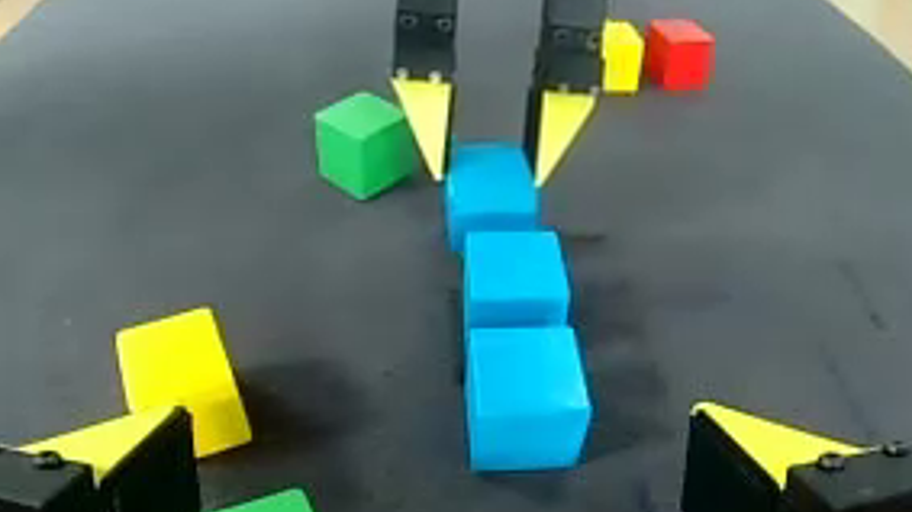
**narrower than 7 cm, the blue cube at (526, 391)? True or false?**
True

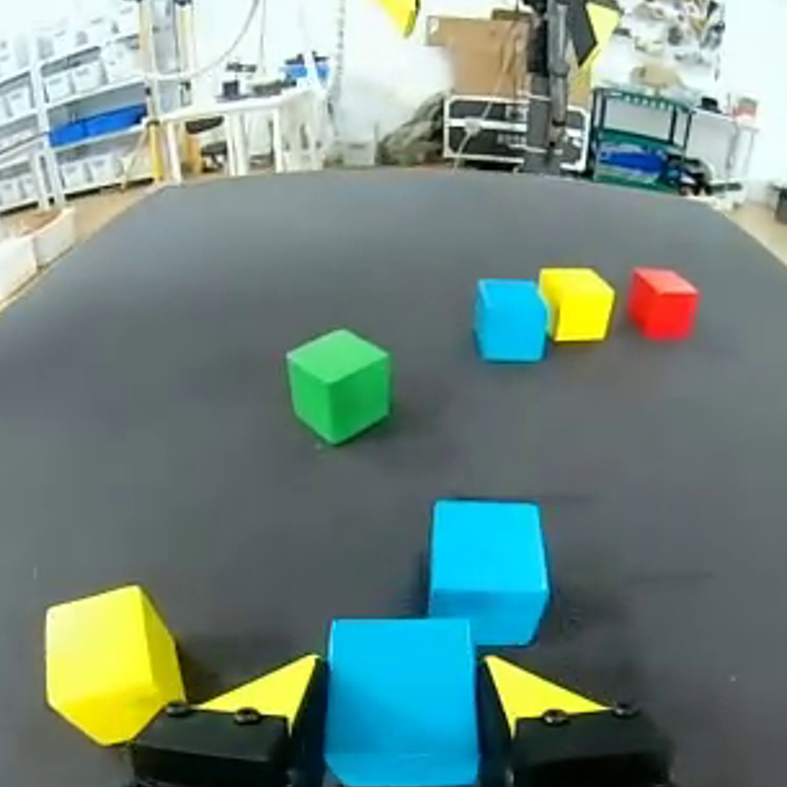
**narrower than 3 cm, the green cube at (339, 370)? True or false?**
False

